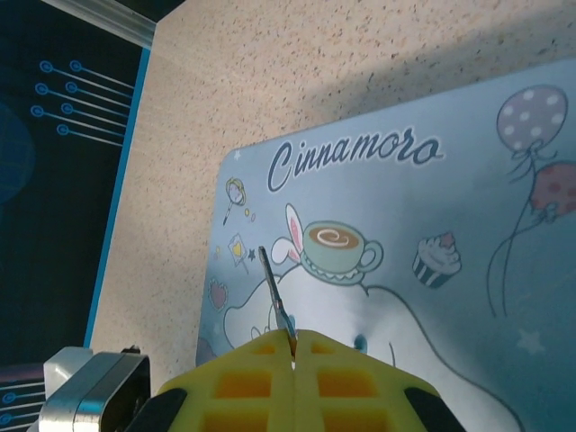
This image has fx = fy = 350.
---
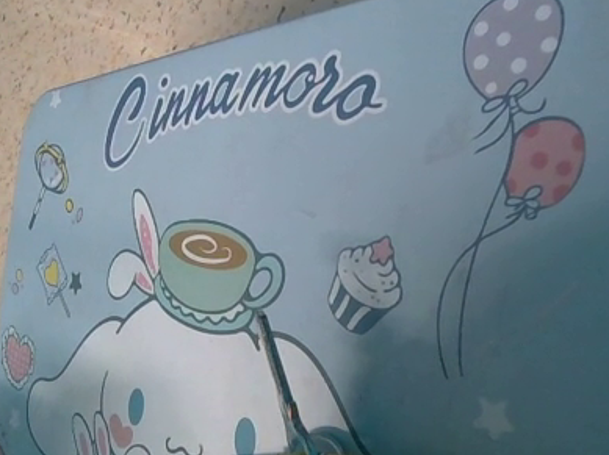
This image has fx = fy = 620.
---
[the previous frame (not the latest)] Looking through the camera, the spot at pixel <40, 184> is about 58.4 cm away.
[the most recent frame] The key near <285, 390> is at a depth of 10.9 cm.
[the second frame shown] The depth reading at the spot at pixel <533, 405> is 8.3 cm.
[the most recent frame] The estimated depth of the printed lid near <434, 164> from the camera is 9.9 cm.
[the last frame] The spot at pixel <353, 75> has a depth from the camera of 11.2 cm.
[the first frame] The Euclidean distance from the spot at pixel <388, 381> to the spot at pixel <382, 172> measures 7.2 cm.
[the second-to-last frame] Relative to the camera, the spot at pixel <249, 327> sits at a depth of 15.9 cm.
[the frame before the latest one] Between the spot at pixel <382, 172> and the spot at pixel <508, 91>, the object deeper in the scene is the spot at pixel <382, 172>.
